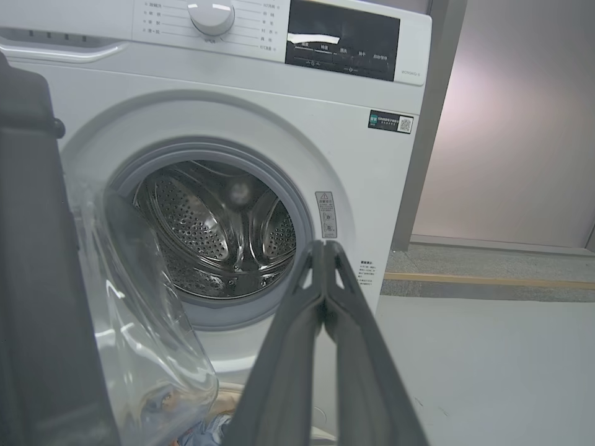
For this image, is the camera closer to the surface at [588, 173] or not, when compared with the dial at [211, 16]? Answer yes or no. no
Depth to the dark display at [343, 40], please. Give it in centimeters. The depth of the dark display at [343, 40] is 39 centimeters.
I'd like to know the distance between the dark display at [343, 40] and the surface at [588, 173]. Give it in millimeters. Taking depth into account, the dark display at [343, 40] and the surface at [588, 173] are 1952 millimeters apart.
